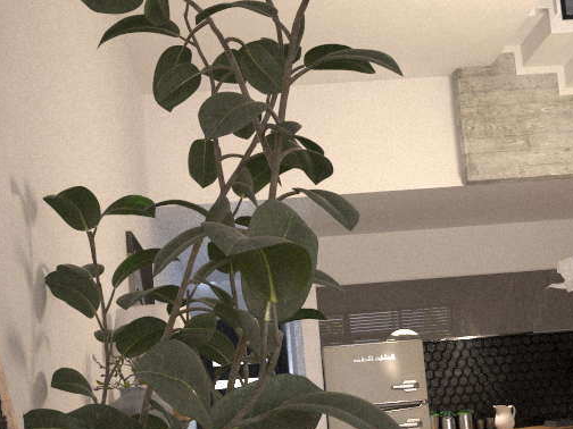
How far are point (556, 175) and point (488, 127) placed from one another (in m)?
0.59

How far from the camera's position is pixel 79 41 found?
13.7 feet

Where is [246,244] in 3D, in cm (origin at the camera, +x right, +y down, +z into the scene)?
(-5, 4, 123)

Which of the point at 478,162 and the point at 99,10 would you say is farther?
the point at 478,162

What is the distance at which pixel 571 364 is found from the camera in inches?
351

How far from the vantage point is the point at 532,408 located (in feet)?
28.9

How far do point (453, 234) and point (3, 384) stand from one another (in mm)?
7508

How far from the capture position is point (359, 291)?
28.2ft

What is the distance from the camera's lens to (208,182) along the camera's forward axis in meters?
2.48

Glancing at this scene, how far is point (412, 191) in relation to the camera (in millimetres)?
7293

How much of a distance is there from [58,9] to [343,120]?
380 centimetres

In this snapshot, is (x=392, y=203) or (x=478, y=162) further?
(x=392, y=203)

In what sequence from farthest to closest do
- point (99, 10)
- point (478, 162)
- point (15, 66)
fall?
point (478, 162) > point (15, 66) > point (99, 10)

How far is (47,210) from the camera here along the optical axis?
3.13m

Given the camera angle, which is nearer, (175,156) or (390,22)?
(390,22)

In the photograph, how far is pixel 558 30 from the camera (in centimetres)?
640

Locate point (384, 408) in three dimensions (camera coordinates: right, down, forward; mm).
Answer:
(804, 1584, 8136)

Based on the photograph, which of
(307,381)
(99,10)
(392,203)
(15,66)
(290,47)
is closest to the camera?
(307,381)

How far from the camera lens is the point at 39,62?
126 inches

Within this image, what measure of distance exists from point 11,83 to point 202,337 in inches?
37.1

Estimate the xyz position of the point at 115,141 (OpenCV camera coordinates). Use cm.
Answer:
(-88, -38, 525)

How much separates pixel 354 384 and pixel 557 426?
1777mm

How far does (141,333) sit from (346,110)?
472 centimetres
